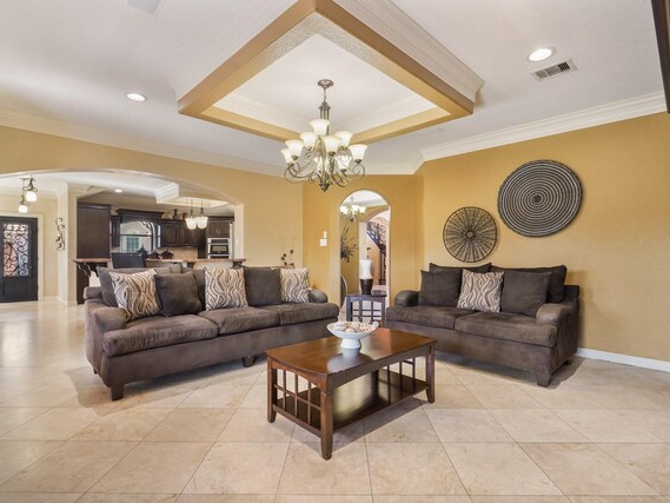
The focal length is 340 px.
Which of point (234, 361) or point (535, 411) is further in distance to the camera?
point (234, 361)

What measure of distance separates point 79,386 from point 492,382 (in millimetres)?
3612

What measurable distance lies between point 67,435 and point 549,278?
4192mm

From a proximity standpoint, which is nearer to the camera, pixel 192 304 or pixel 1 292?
pixel 192 304

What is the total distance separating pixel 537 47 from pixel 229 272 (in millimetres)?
3540

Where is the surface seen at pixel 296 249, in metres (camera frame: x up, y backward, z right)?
(0.04, -6.52, -0.73)

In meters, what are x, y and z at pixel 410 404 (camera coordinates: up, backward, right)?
(-1.17, -2.62, 0.58)

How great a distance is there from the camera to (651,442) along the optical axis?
80.8 inches

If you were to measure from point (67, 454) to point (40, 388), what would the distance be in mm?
1357

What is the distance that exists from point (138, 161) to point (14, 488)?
401cm

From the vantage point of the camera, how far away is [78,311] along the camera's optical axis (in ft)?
22.4

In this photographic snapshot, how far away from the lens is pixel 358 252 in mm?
9448

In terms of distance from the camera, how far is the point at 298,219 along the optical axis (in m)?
6.55

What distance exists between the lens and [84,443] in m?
2.13

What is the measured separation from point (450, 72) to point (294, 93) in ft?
4.93

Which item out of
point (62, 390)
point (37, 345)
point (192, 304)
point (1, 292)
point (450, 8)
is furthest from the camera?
point (1, 292)

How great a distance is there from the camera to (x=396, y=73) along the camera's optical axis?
8.50 feet

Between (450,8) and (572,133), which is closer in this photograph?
(450,8)

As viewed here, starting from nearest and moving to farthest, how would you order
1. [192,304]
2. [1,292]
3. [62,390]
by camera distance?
[62,390] → [192,304] → [1,292]

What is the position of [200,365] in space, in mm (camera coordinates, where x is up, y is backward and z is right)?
(-1044, -3169, -1222)

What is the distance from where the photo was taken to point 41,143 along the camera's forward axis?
4062 mm

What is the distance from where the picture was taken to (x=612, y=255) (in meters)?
3.58

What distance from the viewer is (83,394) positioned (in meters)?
2.86
